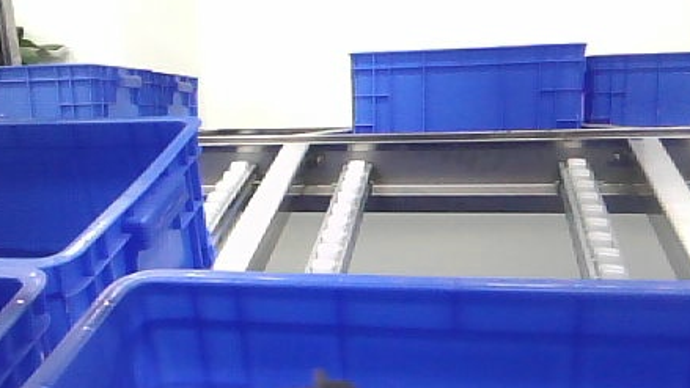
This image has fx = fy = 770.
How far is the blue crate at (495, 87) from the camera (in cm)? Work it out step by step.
Real size ≈ 41.9 cm
Edges: (354, 92), (582, 86)
Apparent size = √((582 - 354)² + (92 - 86)²) = 228 px
Depth = focal length · real size / apparent size = 770 · 41.9 / 228 = 141.5 cm
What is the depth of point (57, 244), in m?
0.891
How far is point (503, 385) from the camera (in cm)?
47.6
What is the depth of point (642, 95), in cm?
172.0
